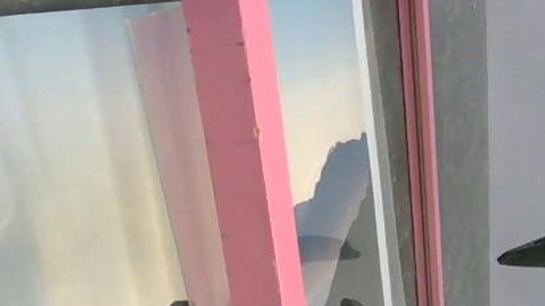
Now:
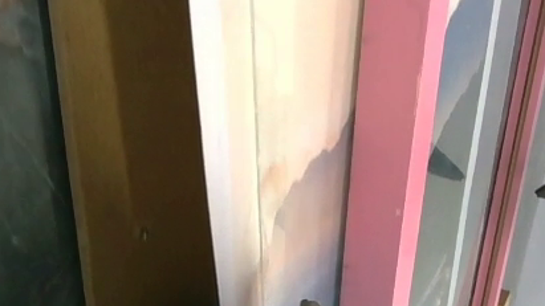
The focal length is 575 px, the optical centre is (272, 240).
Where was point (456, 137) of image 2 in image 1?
[360, 252]
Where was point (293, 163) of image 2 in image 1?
out of view
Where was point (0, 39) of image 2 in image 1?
out of view
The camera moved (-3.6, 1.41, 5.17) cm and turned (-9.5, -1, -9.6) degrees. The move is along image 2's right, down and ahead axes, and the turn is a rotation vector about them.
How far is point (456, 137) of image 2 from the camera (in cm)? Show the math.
Match in image 1: (360, 252)
Lens distortion: small
Without the rotation = (360, 252) rotated by (9.5, 1, 9.6) degrees = (376, 172)
Parallax in x = 376 - 456 = -80 px
Pixels from centre = 376 - 272 = 104 px
Depth = (focal length * move right - pixels from centre * move ahead) / parallax = (575 * (-3.6) - 104 * 5.17) / (-80) = (-2070 - 537.68) / (-80) = -2607.68 / (-80) = 32.6 cm
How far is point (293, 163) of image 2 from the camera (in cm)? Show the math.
Match in image 1: out of view, so can't triangulate
Depth by eye ~ 16.2 cm
